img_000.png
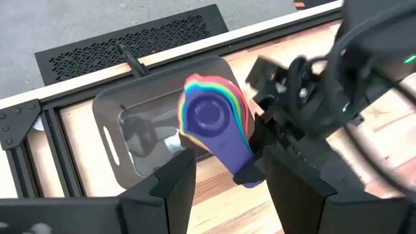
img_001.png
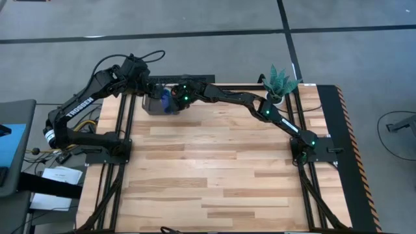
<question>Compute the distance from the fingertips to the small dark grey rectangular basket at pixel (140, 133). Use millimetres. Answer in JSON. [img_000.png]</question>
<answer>{"value_mm": 245}</answer>
